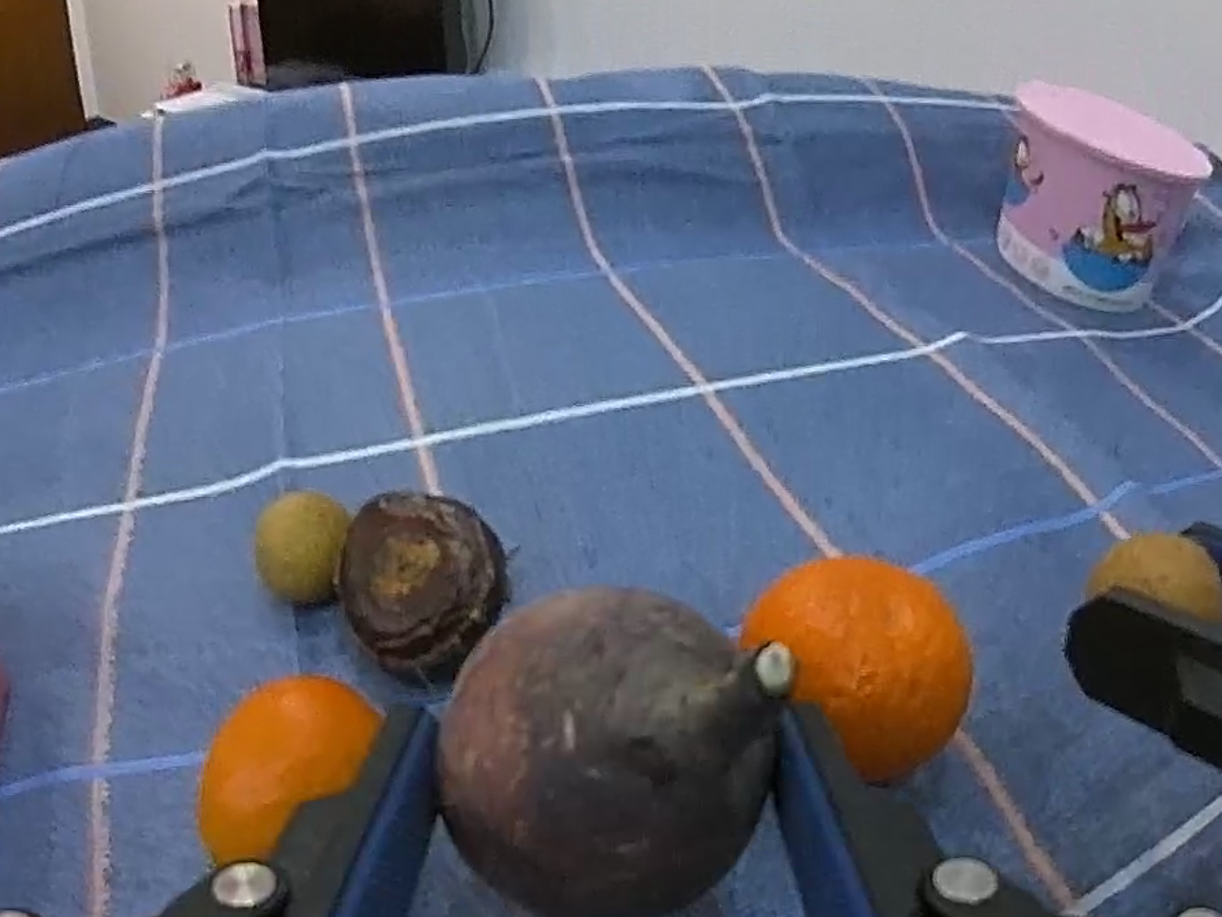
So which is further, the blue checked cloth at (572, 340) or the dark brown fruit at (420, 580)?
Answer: the blue checked cloth
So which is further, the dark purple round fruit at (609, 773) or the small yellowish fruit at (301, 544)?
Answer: the small yellowish fruit
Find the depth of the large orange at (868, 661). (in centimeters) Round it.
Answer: 14 centimeters
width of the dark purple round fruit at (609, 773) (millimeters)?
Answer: 44 millimeters
